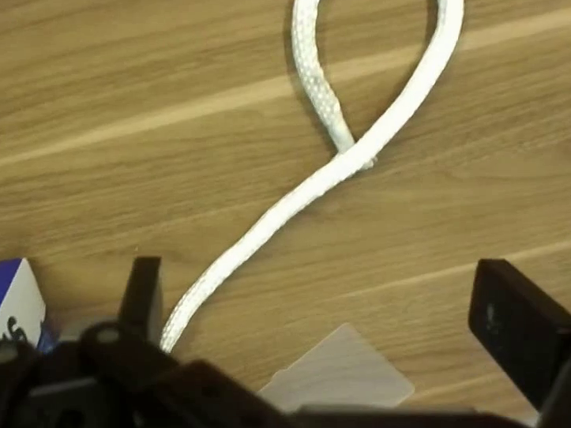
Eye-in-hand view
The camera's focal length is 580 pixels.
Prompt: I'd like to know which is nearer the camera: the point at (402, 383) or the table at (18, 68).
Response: the table at (18, 68)

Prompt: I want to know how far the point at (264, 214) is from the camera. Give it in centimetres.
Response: 39.1 centimetres

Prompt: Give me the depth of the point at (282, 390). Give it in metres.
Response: 0.453 metres

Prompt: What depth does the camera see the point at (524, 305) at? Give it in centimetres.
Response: 14.3 centimetres

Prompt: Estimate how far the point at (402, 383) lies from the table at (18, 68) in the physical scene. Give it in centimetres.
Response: 36.2 centimetres

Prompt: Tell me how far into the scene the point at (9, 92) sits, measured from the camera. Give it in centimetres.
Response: 32.4 centimetres

